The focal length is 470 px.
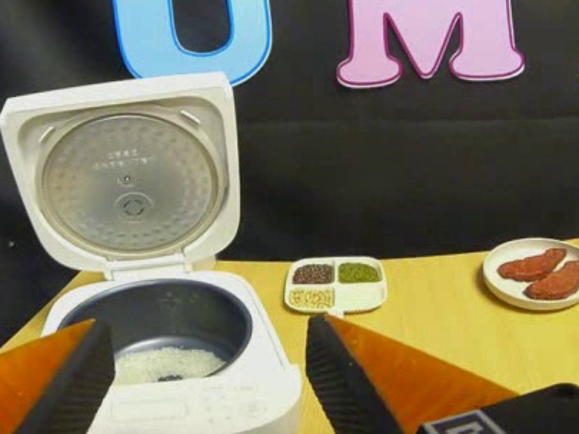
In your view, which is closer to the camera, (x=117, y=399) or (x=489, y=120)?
(x=117, y=399)

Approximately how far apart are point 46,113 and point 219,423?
34.3 cm

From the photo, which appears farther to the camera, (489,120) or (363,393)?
(489,120)

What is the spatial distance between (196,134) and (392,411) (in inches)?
15.03

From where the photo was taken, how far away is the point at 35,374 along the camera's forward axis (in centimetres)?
10.9

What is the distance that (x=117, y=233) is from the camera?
0.49 m

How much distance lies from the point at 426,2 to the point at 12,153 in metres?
0.68

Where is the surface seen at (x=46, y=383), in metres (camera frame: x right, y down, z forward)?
(-0.062, 0.056, 0.106)

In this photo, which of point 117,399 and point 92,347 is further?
point 117,399

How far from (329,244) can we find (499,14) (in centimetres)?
57.7

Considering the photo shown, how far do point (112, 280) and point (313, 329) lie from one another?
16.64 inches

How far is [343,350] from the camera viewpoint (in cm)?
13.7

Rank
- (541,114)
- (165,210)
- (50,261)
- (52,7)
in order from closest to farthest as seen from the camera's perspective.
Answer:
(165,210), (52,7), (541,114), (50,261)

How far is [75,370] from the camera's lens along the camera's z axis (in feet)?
0.38

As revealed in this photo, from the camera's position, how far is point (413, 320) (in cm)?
63.5

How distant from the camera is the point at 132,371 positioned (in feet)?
1.60

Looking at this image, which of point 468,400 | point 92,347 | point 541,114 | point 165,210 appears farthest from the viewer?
point 541,114

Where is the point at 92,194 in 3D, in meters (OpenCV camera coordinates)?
(-0.206, -0.021, 0.450)

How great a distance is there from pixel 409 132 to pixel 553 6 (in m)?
0.40

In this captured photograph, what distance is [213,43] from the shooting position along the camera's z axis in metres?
0.71

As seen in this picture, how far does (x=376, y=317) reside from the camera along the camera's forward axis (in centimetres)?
64.7

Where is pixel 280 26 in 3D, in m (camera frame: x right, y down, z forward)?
(-0.006, -0.354, 0.694)

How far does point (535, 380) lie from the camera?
1.622 feet
